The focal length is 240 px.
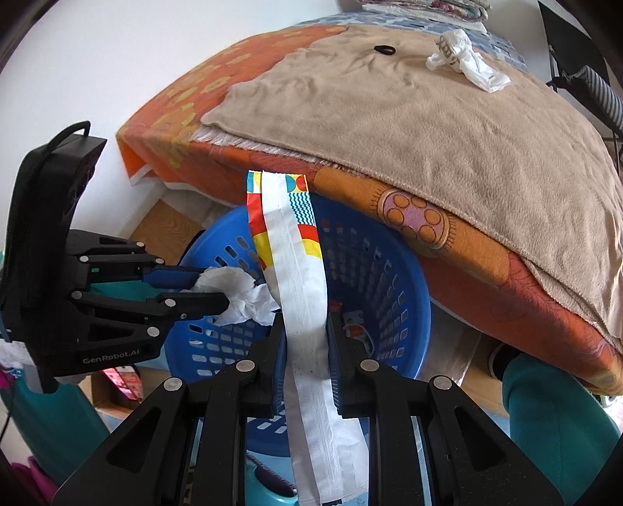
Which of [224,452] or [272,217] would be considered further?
[272,217]

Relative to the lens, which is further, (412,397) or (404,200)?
(404,200)

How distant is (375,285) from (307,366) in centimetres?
20.8

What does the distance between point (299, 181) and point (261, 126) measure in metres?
0.114

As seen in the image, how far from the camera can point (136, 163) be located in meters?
0.568

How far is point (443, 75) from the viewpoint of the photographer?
210 millimetres

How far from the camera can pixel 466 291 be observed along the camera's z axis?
18.1 cm

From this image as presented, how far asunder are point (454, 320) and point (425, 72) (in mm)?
406

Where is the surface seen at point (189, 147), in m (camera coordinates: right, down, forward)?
(-0.151, -0.142, 0.257)

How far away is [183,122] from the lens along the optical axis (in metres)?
0.298

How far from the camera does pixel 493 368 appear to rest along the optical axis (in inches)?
11.85

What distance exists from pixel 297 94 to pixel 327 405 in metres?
0.288

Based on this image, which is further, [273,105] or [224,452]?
[273,105]

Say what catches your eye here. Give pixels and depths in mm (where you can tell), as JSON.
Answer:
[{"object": "long flattened wrapper", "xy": [298, 273], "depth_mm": 120}, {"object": "tissue", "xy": [238, 292], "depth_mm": 171}, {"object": "tan blanket", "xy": [428, 117], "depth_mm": 174}, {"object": "small black ring", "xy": [384, 50]}, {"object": "bed", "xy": [487, 269], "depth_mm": 125}]

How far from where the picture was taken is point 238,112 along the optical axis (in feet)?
0.796

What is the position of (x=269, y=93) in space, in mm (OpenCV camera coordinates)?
(-45, -203, 241)

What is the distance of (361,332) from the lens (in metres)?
0.395

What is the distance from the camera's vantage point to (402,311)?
21.5cm
